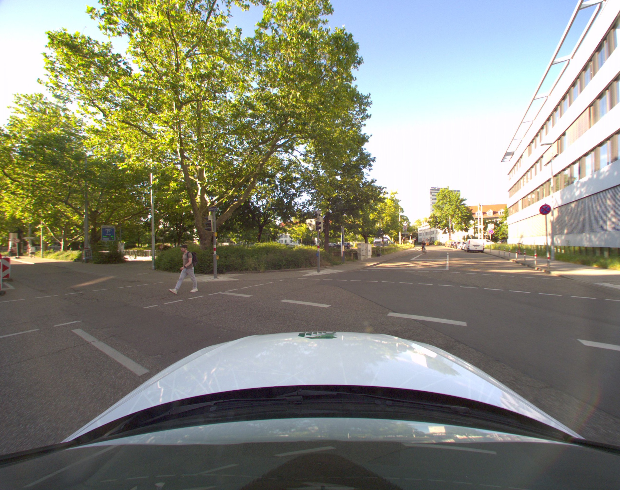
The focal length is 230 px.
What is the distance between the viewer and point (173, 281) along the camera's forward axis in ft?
36.8

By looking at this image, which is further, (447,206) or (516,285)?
(447,206)

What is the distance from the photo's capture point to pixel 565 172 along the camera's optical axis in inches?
975

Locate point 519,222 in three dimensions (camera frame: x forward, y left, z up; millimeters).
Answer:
(44023, -38912, 3953)

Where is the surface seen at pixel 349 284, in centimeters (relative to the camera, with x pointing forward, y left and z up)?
(880, -133, -154)

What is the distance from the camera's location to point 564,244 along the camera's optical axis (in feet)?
80.3

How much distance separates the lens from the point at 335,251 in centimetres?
2097

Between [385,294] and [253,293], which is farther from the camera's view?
[253,293]

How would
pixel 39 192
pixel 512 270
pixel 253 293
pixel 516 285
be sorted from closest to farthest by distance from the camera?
pixel 253 293 < pixel 516 285 < pixel 512 270 < pixel 39 192

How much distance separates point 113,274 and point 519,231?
5935cm

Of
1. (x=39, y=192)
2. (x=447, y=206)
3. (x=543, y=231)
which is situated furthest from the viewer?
(x=447, y=206)

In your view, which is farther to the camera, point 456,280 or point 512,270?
point 512,270

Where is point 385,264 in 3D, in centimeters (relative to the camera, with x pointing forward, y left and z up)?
(1776, -543, -154)

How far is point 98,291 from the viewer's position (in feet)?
28.2

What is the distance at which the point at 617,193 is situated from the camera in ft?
53.1

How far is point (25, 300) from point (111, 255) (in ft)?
59.4

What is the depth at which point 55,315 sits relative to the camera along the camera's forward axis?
5.47 meters

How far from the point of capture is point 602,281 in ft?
29.6

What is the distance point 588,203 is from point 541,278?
17.7m

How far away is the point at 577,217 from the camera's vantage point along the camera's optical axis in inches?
862

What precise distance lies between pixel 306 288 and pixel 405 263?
1196cm

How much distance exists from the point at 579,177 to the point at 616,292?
73.5 ft

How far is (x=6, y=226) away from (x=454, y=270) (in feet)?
227
